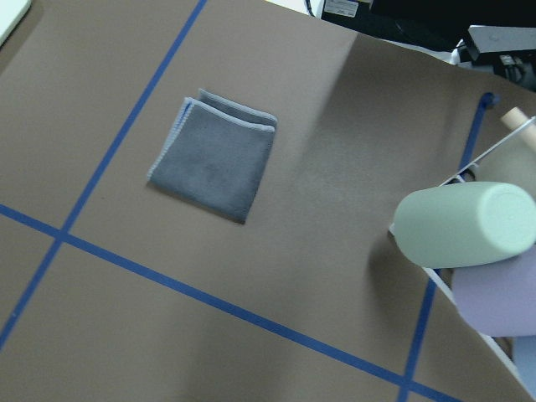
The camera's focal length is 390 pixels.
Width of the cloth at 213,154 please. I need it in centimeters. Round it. roughly 13 centimeters
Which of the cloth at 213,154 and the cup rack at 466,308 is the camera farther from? the cloth
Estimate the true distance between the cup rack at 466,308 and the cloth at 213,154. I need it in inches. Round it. roughly 12 inches
